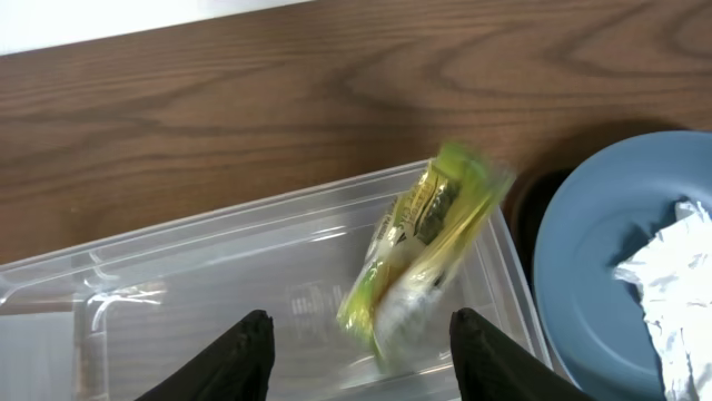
the white napkin seen at [669, 269] lateral displacement relative to the gripper = right by 21 centimeters
TCP approach offset of the white napkin seen at [669, 269] = 13 centimeters
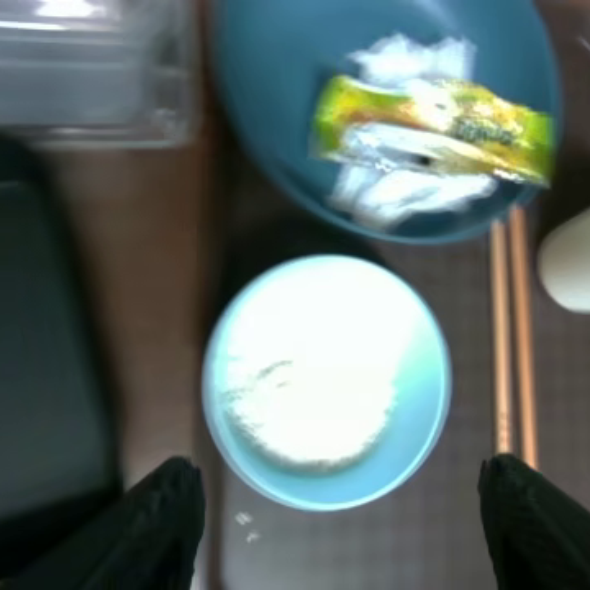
the light-blue bowl seen at [294, 284] lateral displacement relative to the gripper = left by 2 centimeters
TCP approach offset of the light-blue bowl seen at [294, 284] = 17 centimeters
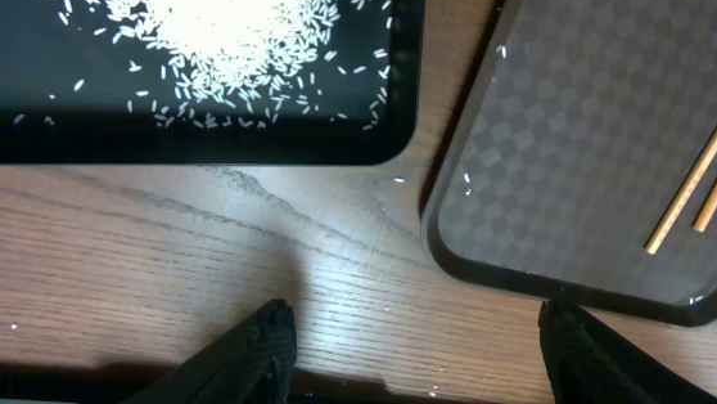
the black tray seen at [53, 55] lateral displacement relative to the gripper = left by 18 centimeters
TCP approach offset of the black tray seen at [53, 55] = 14 centimeters
